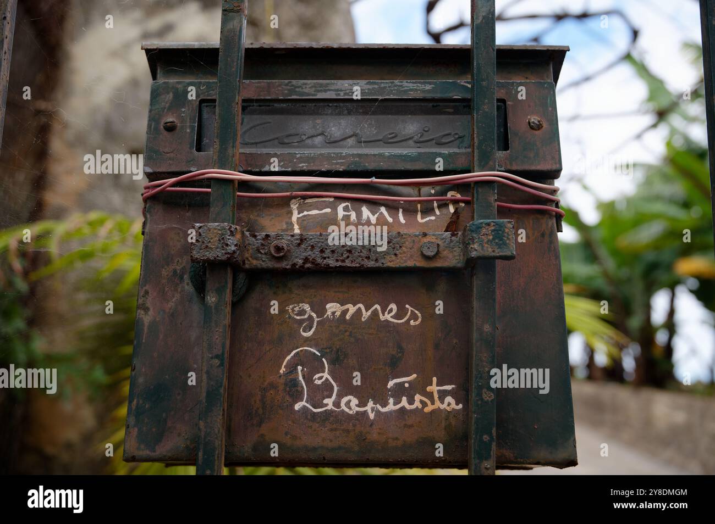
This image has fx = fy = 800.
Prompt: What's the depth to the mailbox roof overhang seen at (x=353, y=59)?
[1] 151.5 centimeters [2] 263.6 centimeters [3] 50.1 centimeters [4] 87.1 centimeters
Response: [3]

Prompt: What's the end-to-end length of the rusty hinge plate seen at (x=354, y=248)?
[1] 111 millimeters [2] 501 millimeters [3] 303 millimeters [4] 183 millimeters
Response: [4]

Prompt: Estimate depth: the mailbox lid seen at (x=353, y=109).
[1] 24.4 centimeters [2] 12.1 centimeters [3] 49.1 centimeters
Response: [3]

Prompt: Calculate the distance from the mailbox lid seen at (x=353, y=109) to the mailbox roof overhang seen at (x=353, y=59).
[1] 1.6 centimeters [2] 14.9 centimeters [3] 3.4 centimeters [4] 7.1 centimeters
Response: [3]

